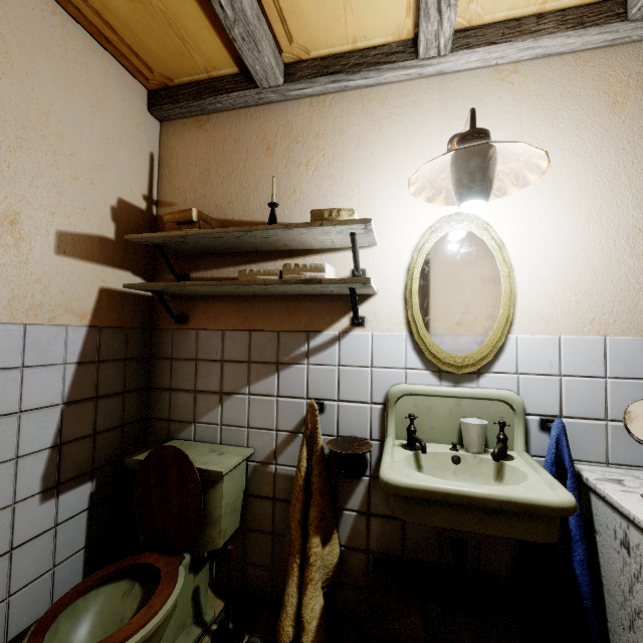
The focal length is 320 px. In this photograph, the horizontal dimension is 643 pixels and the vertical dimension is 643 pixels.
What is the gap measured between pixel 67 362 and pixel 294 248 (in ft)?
4.06

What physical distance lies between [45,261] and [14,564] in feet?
4.16

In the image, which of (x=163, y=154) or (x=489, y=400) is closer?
(x=489, y=400)

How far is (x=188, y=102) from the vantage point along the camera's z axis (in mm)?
1912

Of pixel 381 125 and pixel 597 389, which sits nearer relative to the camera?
pixel 597 389

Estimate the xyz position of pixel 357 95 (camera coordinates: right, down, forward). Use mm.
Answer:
(196, -1237, 1763)

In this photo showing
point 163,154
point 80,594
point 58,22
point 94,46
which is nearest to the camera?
point 80,594

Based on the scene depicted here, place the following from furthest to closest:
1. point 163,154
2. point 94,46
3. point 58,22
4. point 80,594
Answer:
point 163,154, point 94,46, point 58,22, point 80,594

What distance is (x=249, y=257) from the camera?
6.15 ft

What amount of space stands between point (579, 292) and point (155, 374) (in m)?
2.31

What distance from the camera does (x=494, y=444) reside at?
149cm

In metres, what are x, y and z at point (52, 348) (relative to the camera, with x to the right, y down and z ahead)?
(-1.22, 0.12, 1.46)

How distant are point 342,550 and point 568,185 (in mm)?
2099

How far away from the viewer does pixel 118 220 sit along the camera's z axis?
70.3 inches

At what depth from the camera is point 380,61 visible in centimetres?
163

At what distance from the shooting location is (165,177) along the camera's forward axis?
2.05 metres

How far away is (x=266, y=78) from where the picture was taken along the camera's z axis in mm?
1726

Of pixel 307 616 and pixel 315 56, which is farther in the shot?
pixel 315 56

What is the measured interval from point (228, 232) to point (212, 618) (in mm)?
1917

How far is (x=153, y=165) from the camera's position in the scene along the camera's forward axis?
203cm

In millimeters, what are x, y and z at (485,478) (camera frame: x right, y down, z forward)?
(683, 653, 1336)

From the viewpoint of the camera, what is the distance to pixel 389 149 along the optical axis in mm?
1705

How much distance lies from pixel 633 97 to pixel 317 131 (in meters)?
1.47
